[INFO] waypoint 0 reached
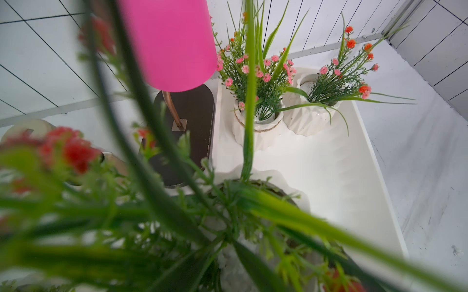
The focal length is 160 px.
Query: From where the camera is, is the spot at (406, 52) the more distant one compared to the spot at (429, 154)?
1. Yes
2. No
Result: 1
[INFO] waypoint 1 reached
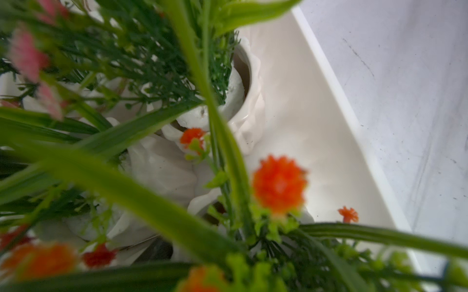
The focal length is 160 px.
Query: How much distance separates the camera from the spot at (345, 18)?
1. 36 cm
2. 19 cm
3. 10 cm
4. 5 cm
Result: 2
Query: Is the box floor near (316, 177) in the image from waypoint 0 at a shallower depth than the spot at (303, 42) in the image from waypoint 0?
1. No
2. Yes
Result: 2
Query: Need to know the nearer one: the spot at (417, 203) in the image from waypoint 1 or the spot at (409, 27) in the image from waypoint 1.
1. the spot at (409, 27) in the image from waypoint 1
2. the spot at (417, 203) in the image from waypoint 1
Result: 2
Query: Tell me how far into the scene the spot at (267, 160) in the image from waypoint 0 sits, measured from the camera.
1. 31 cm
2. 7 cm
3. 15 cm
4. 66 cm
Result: 1
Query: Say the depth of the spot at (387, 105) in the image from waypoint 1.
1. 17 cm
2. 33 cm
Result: 1
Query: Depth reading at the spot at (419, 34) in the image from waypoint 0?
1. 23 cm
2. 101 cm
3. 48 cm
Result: 3
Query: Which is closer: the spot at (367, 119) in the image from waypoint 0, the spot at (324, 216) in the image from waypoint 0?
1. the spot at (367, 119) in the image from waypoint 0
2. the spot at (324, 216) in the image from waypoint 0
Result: 2
